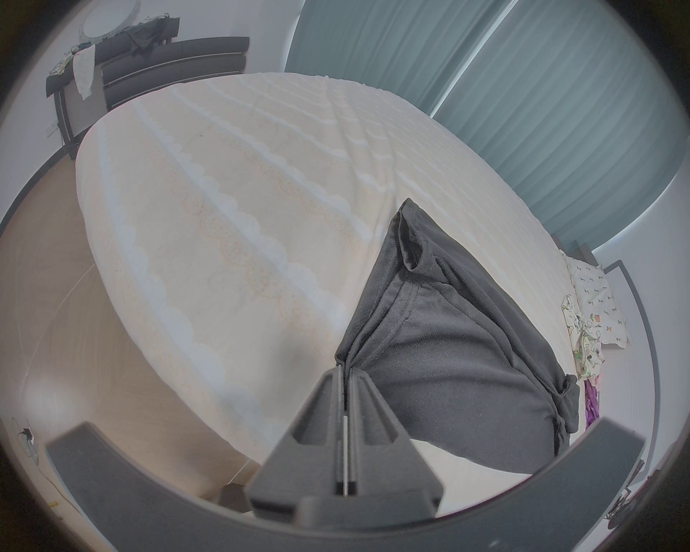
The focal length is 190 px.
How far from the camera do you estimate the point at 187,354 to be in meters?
0.078

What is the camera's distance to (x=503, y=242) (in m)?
0.308

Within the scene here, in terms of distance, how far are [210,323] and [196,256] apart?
47 mm

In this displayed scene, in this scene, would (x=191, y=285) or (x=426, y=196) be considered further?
(x=426, y=196)

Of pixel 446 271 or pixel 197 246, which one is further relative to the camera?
pixel 446 271

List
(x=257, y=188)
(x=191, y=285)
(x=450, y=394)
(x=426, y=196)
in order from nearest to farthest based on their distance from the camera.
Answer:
(x=191, y=285)
(x=450, y=394)
(x=257, y=188)
(x=426, y=196)

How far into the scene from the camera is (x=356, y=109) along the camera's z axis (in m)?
0.368

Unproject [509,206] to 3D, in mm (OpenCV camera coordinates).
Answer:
(594, -251, 510)

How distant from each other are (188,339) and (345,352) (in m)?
0.091

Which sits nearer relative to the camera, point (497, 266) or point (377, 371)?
point (377, 371)

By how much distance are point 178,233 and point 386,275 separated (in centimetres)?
15.7

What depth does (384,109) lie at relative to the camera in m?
0.475

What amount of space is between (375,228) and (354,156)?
0.131m

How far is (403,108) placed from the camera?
63.5 centimetres

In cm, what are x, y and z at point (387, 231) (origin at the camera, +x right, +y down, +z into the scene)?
(4.1, -4.2, 17.2)

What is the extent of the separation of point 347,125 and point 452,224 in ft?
0.817

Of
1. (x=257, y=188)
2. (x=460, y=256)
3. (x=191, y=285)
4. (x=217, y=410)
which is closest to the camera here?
(x=217, y=410)

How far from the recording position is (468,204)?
31.2cm

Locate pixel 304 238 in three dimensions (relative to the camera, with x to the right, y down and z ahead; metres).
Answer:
(-0.030, -0.028, 0.139)

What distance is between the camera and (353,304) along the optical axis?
0.127 m

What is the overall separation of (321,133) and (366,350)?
285 mm

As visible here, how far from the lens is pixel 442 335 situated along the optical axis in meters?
0.132

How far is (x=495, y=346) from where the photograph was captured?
146 mm
